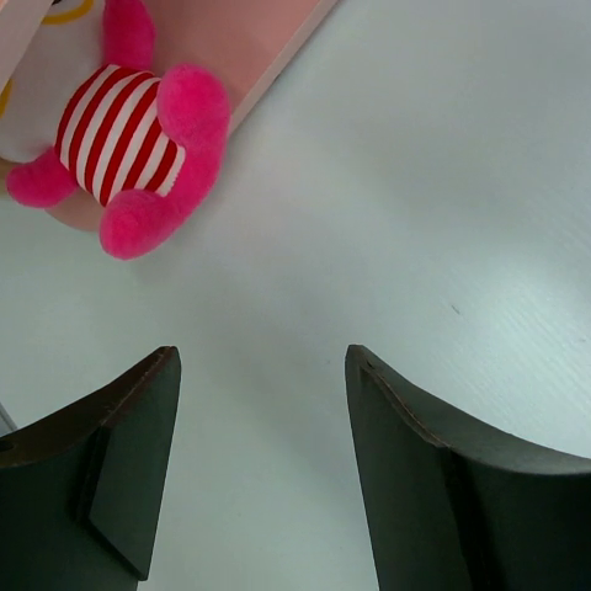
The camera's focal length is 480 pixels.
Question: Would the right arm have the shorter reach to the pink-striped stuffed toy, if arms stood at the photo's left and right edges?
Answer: no

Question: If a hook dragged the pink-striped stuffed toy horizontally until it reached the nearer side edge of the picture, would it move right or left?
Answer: left

